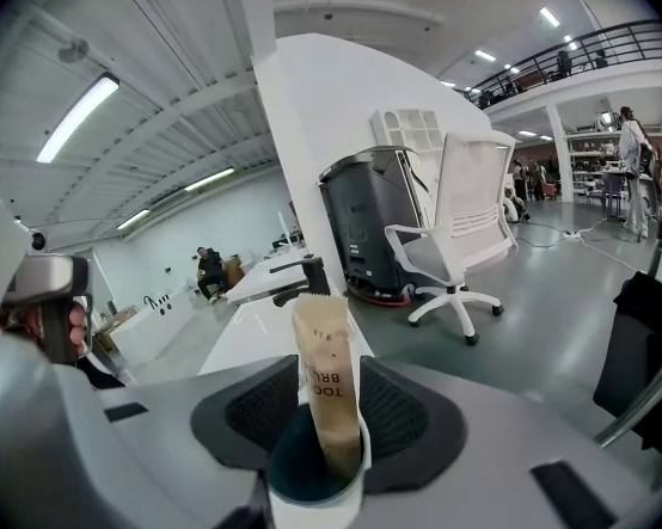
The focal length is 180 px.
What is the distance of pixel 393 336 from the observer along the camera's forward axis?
928mm

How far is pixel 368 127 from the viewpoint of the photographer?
207.8cm

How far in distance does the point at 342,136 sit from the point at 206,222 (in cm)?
424.2

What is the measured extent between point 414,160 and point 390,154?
0.233m

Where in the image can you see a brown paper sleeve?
[330,377]

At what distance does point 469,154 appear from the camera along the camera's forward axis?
1.511 feet

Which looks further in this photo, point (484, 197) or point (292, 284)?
point (292, 284)

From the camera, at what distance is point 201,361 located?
5.064 feet

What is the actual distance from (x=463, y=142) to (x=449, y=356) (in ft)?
2.755

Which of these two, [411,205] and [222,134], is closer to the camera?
[411,205]

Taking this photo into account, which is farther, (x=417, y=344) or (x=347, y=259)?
(x=347, y=259)

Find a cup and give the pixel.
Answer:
(307, 478)

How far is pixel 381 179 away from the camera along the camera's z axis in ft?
3.321

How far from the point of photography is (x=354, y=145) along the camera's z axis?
2088 mm

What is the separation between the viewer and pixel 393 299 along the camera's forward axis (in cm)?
116.9

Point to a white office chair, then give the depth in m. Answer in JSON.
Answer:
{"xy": [461, 227], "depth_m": 0.597}

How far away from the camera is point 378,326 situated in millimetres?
1045

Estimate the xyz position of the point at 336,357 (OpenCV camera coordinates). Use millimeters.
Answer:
(3, 51, 91)

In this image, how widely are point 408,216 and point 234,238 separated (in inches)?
184.57

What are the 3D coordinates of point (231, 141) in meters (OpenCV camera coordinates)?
(-1.845, -2.303, 2.767)
